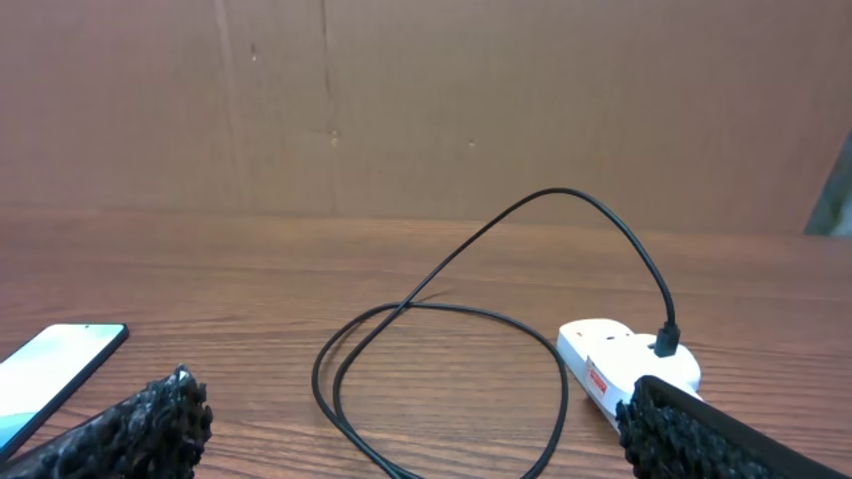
After the wrist spins the camera half a turn around its viewing axis, where would the black plug at pixel [670, 333] be relative to the phone at pixel [45, 370]: left or right?
Options: left | right
left

Which side of the frame, right or left, would you cut away to lose the black plug at pixel [670, 333] while keeping the phone at pixel [45, 370]?
Options: right | left
right

